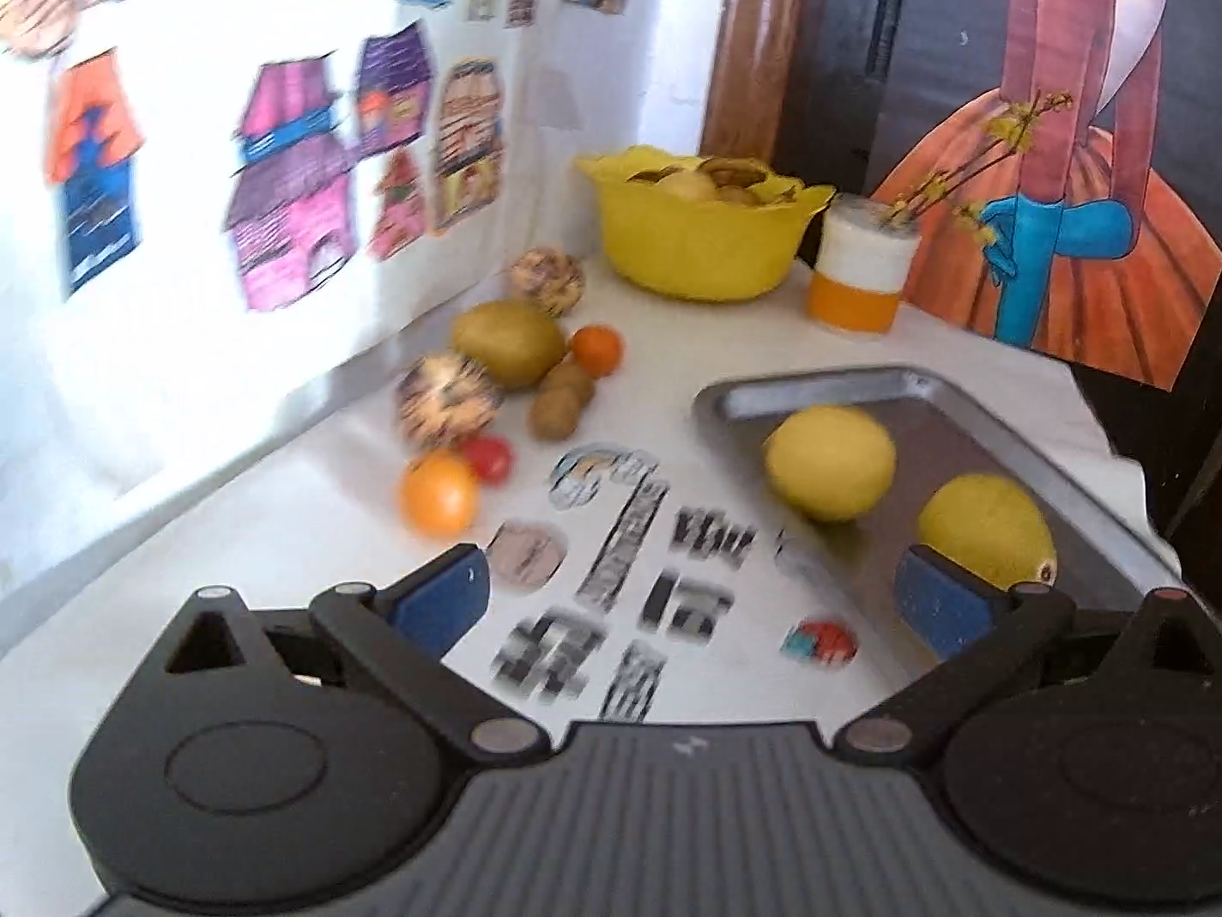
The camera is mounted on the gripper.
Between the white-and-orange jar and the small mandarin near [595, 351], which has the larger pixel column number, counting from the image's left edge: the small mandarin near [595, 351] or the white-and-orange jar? the white-and-orange jar
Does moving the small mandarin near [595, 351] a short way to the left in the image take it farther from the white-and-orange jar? yes
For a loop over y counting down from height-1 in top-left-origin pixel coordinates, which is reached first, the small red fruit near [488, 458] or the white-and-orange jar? the small red fruit
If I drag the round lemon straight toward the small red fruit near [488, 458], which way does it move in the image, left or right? left
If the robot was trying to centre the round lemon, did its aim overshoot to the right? no
